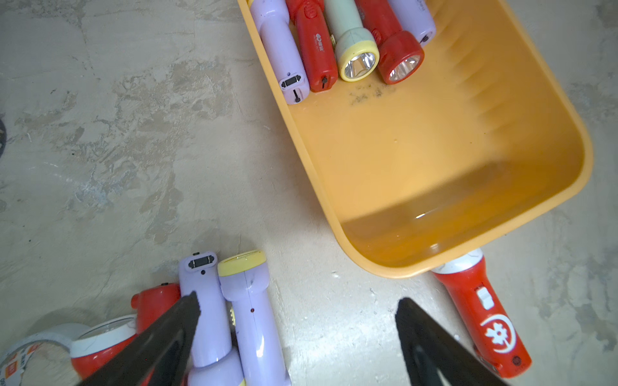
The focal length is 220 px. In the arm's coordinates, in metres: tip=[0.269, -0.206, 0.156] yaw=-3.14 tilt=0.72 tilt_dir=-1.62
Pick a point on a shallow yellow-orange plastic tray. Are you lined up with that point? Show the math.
Shallow yellow-orange plastic tray: at (438, 158)
Where the gripper would land if lowered vertically: (295, 272)
Offset right in the image: about 0.168 m
Offset up in the image: about 0.118 m
Image right, in the arm's axes = (cos(yaw), sin(yaw)) = (cos(-3.14), sin(-3.14)) = (-1.000, -0.002)
Image up, in the arm's axes = (-sin(yaw), cos(yaw)) = (0.002, -1.000)
Move = offset right * image right + offset up * image up = 0.168 * (-1.000, -0.002) + 0.118 * (0.002, -1.000) = (-0.168, -0.118) m
Goal = tip + move = (0.269, -0.206) + (-0.168, -0.118) = (0.101, -0.324) m
Distance to move = sqrt((-0.168)^2 + (-0.118)^2) = 0.205 m
Lined up (within 0.02 m)? 0.205 >= 0.02, so no
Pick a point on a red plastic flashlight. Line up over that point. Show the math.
Red plastic flashlight: at (320, 38)
Where the gripper would land if lowered vertically: (295, 272)
Offset right in the image: about 0.027 m
Offset up in the image: about 0.236 m
Image right, in the arm's axes = (cos(yaw), sin(yaw)) = (cos(-3.14), sin(-3.14)) = (-1.000, -0.002)
Image up, in the arm's axes = (-sin(yaw), cos(yaw)) = (0.002, -1.000)
Move = offset right * image right + offset up * image up = 0.027 * (-1.000, -0.002) + 0.236 * (0.002, -1.000) = (-0.027, -0.236) m
Goal = tip + move = (0.269, -0.206) + (-0.027, -0.236) = (0.242, -0.442) m
Distance to move = sqrt((-0.027)^2 + (-0.236)^2) = 0.238 m
Lined up before the move (within 0.02 m)? 0.238 >= 0.02, so no
